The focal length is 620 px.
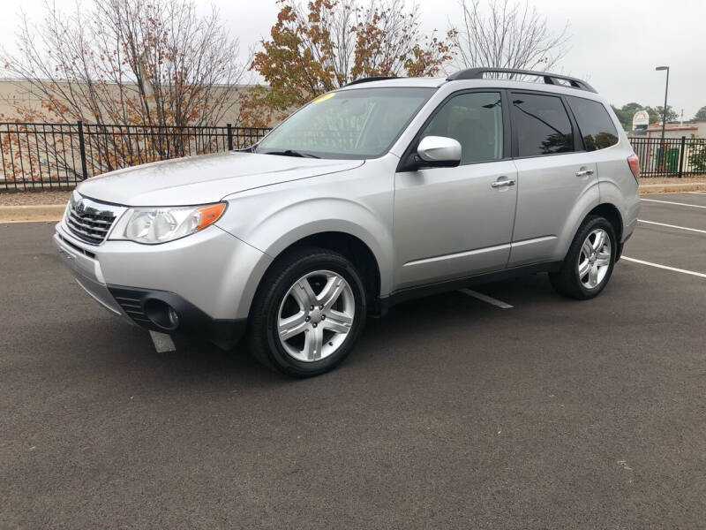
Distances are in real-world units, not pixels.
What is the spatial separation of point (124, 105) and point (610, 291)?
1318 centimetres

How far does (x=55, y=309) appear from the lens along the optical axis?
5.07m

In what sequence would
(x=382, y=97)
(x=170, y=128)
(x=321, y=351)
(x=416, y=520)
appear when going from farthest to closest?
1. (x=170, y=128)
2. (x=382, y=97)
3. (x=321, y=351)
4. (x=416, y=520)

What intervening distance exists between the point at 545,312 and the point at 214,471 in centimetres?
338

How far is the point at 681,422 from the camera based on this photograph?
10.7 ft

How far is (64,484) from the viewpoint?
2.63 meters

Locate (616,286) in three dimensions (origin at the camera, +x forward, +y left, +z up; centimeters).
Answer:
(616, -261, -21)

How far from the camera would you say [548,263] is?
16.9 ft

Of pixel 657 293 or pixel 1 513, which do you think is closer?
pixel 1 513

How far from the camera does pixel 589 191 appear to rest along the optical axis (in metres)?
5.22

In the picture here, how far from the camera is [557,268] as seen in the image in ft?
17.3

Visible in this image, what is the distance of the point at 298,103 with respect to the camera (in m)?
17.0

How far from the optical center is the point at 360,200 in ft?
12.5

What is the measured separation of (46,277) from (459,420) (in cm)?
462

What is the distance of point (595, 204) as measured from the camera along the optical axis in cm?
527

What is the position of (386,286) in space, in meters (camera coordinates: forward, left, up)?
(4.08, -0.22, -0.14)

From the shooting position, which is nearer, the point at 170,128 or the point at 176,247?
the point at 176,247

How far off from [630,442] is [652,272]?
14.2 feet

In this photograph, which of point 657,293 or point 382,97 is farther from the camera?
point 657,293

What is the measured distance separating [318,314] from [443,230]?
3.64 ft

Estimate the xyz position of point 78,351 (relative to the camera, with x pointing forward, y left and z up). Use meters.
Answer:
(4.18, 1.85, -0.58)

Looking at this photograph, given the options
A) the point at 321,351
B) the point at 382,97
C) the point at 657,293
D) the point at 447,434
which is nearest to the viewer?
the point at 447,434

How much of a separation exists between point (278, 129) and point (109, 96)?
11.5 m
